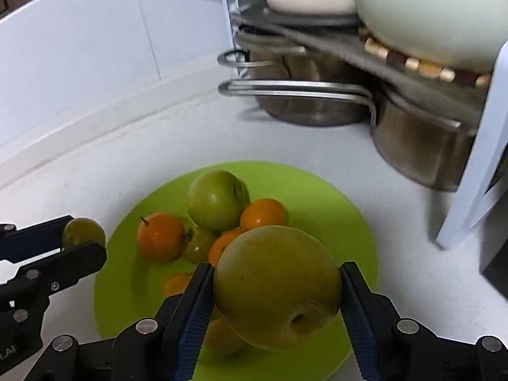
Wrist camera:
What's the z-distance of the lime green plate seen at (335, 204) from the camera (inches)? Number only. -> 9.6
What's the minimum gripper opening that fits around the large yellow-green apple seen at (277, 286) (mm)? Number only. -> 47
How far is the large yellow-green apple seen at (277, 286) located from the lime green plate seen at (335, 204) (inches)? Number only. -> 6.1
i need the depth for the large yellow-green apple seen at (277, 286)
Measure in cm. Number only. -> 9.8
